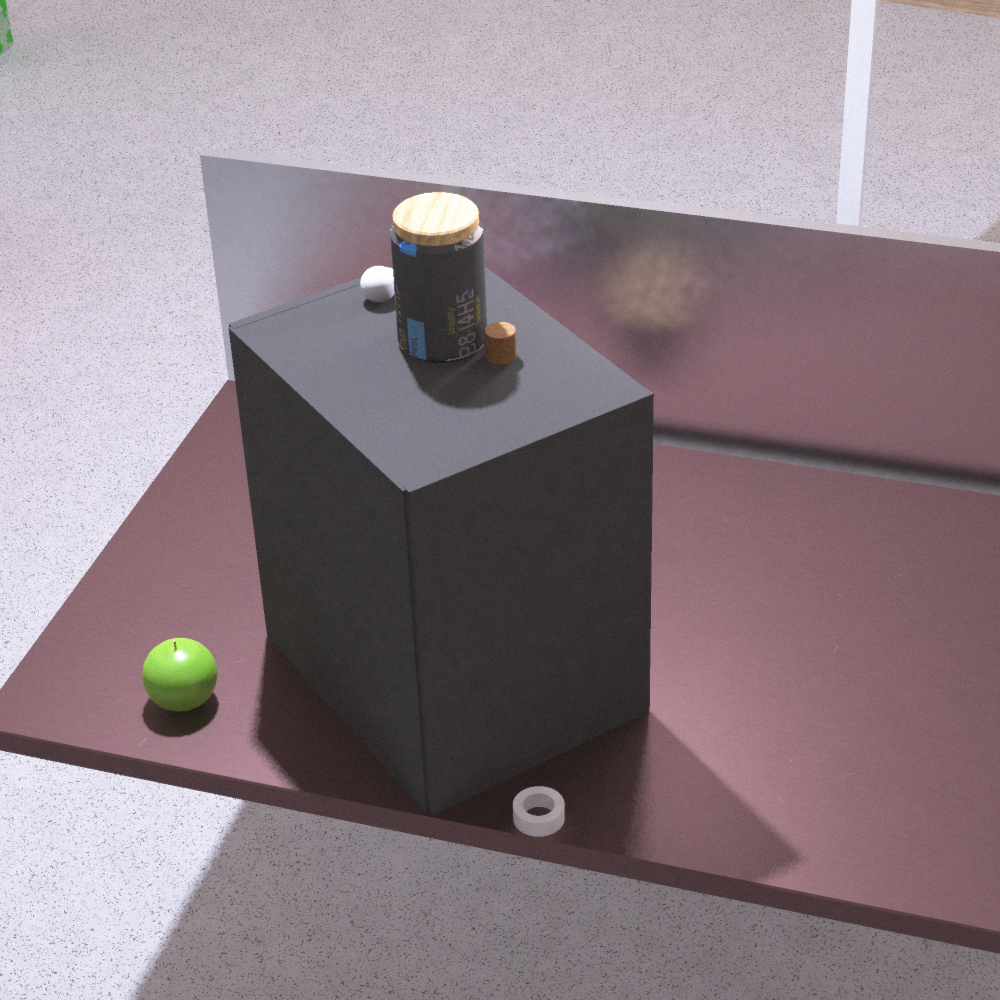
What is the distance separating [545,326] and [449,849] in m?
1.23

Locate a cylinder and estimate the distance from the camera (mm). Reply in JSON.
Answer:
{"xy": [500, 343], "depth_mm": 2082}

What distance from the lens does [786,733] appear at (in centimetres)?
225.6

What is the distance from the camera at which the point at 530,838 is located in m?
2.15

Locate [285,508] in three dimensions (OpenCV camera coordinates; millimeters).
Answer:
(-220, 9, 2213)

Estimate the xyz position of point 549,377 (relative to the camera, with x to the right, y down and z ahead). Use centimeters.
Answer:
(4.8, -11.8, 207.8)

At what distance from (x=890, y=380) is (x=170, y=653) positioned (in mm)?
910

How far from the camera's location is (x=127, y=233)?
4.67m

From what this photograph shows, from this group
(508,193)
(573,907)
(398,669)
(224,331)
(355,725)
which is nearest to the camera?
(398,669)

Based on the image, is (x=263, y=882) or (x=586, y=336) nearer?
(x=586, y=336)

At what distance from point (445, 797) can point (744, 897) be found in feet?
1.03

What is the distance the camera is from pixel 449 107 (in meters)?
5.11

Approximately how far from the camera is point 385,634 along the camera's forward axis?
6.884ft

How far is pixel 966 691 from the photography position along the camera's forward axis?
229.9 cm

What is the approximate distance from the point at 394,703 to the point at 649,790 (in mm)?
278

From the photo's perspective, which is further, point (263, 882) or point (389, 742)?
point (263, 882)

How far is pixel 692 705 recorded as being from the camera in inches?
90.36

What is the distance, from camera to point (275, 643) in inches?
94.28
